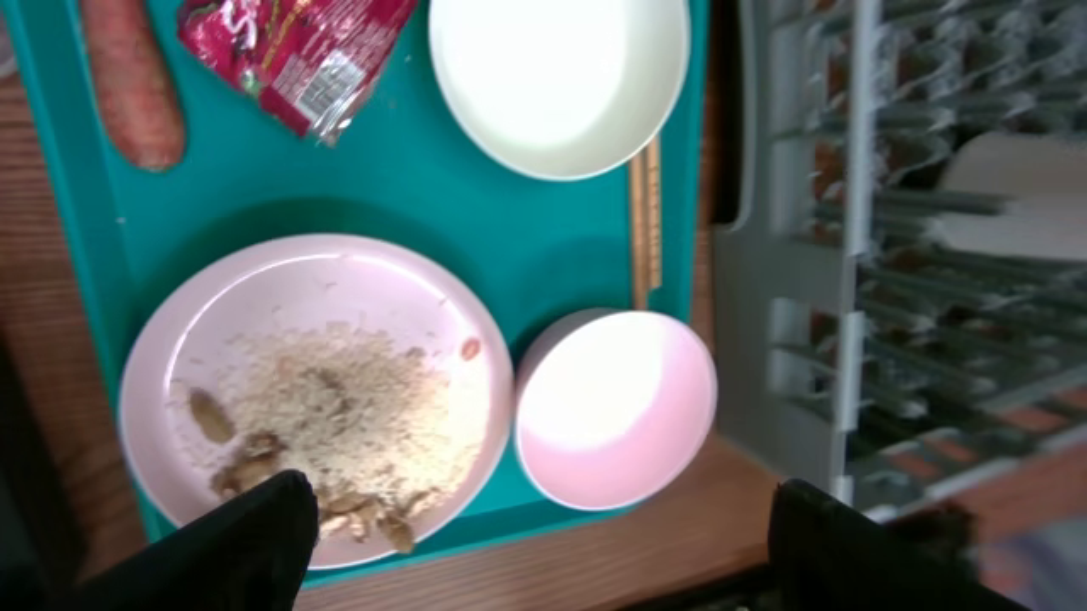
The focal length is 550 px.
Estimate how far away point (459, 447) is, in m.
0.319
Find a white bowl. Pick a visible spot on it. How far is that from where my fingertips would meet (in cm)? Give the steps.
Where the fingertips would meet: pixel (540, 502), depth ≈ 9.5 cm
White bowl: pixel (561, 70), depth ≈ 26.4 cm
Forward = object depth − fingertip depth = 26.4 − 9.5 = 16.9 cm
Right of the fingertips ≈ 0.8 cm
Down from the fingertips ≈ -14.7 cm
Distance = √(forward² + right² + down²) = √(16.9² + 0.8² + (-14.7)²) = 22.4 cm
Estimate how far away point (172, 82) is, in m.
0.228
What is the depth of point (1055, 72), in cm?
37.3
